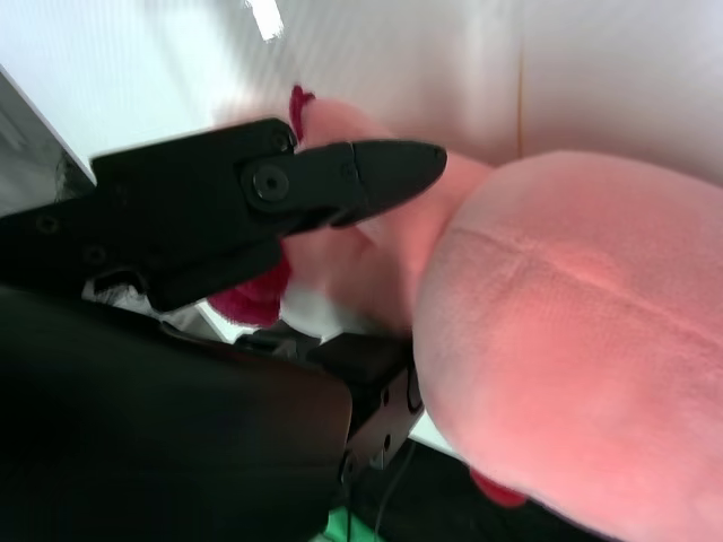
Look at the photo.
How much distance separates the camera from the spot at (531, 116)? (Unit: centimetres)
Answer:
Approximately 14.4cm
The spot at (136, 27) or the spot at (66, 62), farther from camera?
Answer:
The spot at (66, 62)
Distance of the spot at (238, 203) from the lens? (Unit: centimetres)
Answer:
Approximately 7.9cm
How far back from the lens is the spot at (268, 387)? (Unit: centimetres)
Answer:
Approximately 6.8cm
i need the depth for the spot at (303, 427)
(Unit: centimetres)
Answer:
Approximately 7.5cm
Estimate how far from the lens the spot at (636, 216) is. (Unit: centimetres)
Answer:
Approximately 8.5cm
